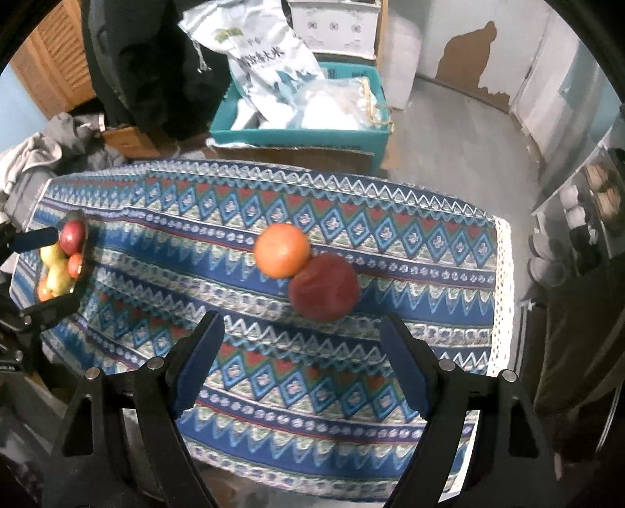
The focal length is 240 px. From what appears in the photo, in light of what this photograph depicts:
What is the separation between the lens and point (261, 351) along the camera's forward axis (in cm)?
26.3

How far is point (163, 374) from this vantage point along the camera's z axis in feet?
0.221

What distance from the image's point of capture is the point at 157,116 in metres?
0.478

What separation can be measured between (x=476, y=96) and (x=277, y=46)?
137.9 centimetres

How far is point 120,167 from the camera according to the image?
371 millimetres

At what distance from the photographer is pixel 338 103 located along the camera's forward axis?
1.290 feet

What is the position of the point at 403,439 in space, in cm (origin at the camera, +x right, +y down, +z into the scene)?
(11.7, 21.7, 19.9)

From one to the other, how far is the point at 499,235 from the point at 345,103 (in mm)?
349

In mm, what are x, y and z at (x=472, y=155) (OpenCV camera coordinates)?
(743, -426, 797)

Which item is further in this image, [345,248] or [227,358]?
[345,248]

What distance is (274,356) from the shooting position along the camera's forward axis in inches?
10.23

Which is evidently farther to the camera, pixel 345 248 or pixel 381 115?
pixel 381 115

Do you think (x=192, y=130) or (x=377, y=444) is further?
(x=192, y=130)

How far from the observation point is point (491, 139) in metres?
0.838

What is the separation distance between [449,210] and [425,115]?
3.051ft

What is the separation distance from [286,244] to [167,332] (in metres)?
0.197

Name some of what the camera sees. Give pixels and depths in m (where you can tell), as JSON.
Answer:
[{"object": "dark fruit bowl", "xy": [62, 267]}, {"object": "patterned tablecloth", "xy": [390, 395], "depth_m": 0.228}]

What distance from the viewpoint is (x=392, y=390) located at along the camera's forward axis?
0.230 meters
